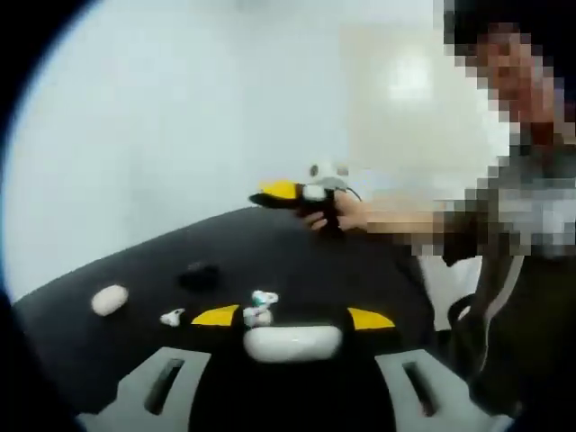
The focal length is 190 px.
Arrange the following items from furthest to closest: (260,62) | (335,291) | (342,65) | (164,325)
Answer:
(260,62), (342,65), (335,291), (164,325)

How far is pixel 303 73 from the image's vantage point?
2.015ft

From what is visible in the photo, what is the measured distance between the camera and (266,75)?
667mm

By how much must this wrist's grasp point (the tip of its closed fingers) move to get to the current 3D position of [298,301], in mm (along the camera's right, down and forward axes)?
(7, 38, 73)

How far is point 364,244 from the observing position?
34.1 cm

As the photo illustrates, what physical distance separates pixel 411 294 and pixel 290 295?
14.3 cm

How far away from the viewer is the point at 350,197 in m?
0.347

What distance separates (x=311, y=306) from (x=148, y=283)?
10.03 inches

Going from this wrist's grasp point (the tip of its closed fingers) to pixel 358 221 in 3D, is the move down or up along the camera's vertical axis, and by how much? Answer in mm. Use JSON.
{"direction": "up", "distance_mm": 49}

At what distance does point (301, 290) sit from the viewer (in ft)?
0.720

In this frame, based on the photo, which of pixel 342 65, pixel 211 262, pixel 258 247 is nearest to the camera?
pixel 211 262

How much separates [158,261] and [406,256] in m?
0.461

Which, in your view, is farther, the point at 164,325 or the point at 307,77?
the point at 307,77

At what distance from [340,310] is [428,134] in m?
0.701

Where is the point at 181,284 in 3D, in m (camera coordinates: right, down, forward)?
(-0.165, 0.093, 0.232)

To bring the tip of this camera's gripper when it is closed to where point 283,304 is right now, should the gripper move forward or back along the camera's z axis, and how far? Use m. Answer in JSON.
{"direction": "forward", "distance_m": 0.070}

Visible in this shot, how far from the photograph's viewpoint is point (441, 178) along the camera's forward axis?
55.3cm

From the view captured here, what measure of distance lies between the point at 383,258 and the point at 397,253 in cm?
3.4

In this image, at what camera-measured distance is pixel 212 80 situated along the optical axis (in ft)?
1.859

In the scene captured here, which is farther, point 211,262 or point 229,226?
point 229,226

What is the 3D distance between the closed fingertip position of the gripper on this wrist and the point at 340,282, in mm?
123

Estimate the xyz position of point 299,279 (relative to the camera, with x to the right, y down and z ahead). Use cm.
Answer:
(0.6, 7.7, 24.5)

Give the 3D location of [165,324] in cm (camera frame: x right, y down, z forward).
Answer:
(-13.9, 11.1, 14.7)

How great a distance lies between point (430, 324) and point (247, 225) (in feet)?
1.655

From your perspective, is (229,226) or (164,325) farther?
(229,226)

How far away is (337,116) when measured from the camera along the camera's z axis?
637 mm

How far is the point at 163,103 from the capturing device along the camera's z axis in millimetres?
427
